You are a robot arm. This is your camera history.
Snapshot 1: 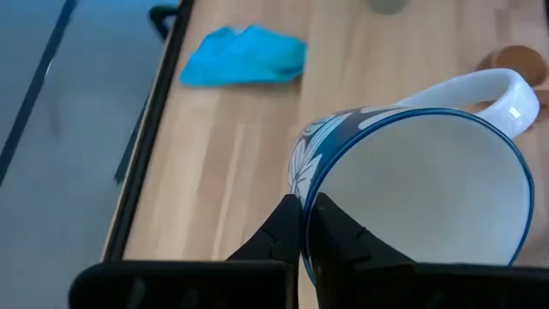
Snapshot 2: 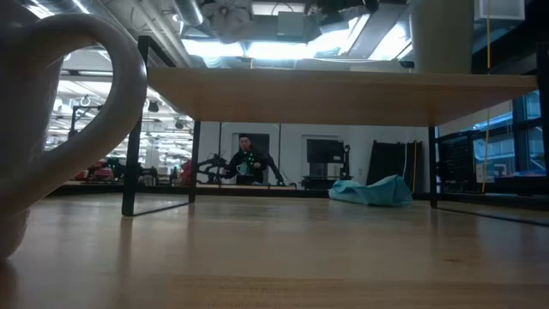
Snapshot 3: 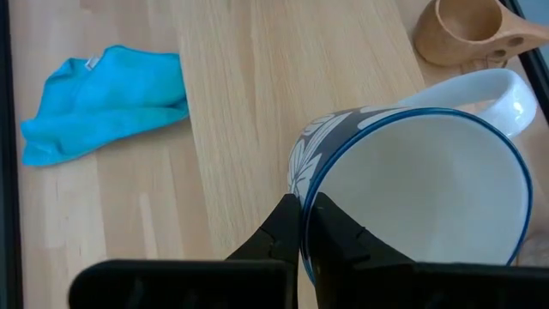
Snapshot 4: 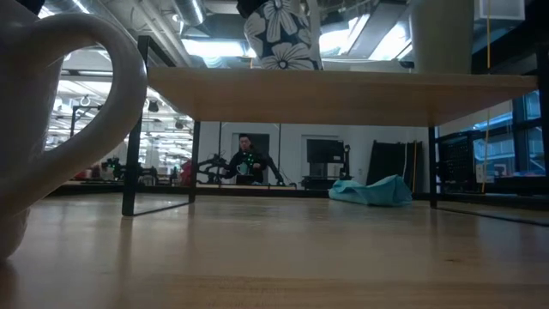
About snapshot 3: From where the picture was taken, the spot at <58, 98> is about 0.36 m away.
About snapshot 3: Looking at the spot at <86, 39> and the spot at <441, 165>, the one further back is the spot at <86, 39>.
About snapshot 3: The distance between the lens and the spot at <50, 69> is 0.38 m.
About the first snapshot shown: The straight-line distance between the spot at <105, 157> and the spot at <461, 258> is 1.64 m.
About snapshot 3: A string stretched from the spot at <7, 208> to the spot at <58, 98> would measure 0.15 m.
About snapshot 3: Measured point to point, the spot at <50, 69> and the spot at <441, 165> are 0.48 m apart.
